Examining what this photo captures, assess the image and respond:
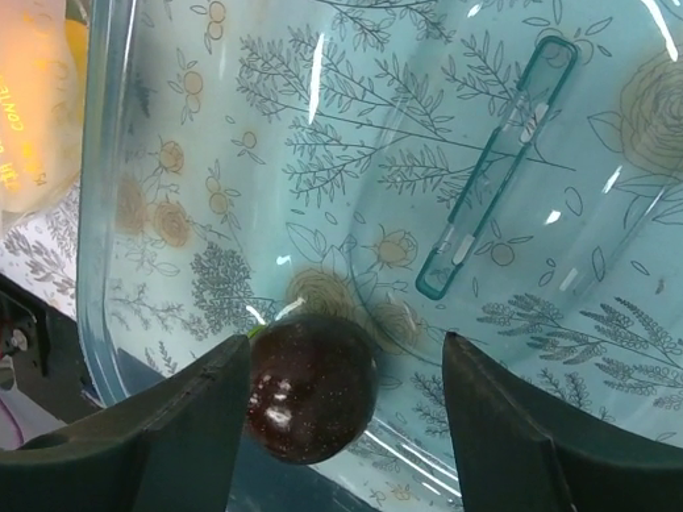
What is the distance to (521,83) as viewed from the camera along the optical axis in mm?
183

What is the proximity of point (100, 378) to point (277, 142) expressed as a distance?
138 millimetres

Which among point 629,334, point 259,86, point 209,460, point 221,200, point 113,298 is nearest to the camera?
point 209,460

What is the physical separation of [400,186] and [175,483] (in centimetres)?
15.8

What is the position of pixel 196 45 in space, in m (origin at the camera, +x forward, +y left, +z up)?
(0.254, 0.070, 0.102)

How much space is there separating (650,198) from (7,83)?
24.6 centimetres

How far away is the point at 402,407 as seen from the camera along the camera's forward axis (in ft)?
0.828

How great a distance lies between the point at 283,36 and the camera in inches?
8.98

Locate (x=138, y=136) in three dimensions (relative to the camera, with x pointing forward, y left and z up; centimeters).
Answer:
(29.4, 11.4, 6.7)

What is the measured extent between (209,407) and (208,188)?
0.189 m

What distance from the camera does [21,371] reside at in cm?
47.0

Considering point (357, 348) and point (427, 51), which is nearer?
point (427, 51)

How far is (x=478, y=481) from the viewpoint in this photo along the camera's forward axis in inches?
4.19

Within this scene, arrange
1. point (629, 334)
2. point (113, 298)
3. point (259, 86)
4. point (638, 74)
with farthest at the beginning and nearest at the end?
1. point (113, 298)
2. point (259, 86)
3. point (629, 334)
4. point (638, 74)

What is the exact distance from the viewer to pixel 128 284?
13.47 inches

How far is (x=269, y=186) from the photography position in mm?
256

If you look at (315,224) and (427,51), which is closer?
(427,51)

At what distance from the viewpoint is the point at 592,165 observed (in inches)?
7.01

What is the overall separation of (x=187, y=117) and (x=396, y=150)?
120mm

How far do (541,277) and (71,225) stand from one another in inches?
12.09

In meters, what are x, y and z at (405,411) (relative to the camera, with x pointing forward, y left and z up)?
(0.252, -0.032, -0.077)

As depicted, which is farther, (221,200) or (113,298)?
(113,298)

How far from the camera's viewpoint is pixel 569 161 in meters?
0.182
